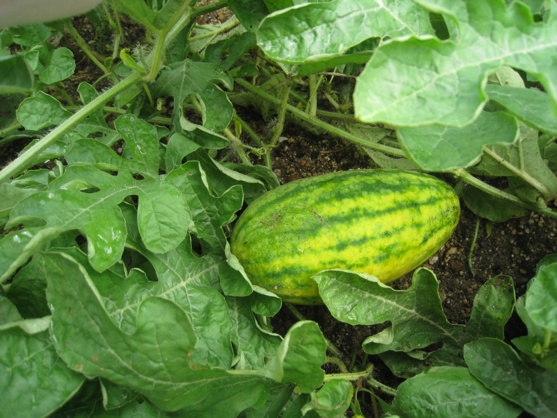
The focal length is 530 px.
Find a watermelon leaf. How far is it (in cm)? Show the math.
Location: (414, 316)
Edges: (323, 301), (502, 328)
Apparent span = √((502 − 323)² + (328 − 301)²) = 181 px
Actual span ≈ 14.3 cm
Depth = focal length × actual span ÷ apparent span = 530 × 14.3 ÷ 181 = 41.9 cm
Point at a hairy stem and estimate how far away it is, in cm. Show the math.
Location: (321, 123)
Edges: (234, 79), (404, 155)
Apparent span = √((404 − 234)² + (155 − 79)²) = 186 px
Actual span ≈ 17.3 cm
Depth = focal length × actual span ÷ apparent span = 530 × 17.3 ÷ 186 = 49.3 cm
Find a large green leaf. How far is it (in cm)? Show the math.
Location: (126, 351)
Edges: (36, 256), (265, 391)
Apparent span = √((265 − 36)² + (391 − 256)²) = 266 px
Actual span ≈ 16.5 cm
Depth = focal length × actual span ÷ apparent span = 530 × 16.5 ÷ 266 = 32.9 cm
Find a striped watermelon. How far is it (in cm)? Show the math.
Location: (342, 228)
Edges: (232, 251), (458, 204)
Apparent span = √((458 − 232)² + (251 − 204)²) = 231 px
Actual span ≈ 17.8 cm
Depth = focal length × actual span ÷ apparent span = 530 × 17.8 ÷ 231 = 40.8 cm
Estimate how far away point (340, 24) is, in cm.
33.3
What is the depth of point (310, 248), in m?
0.394
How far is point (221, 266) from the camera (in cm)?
42.6
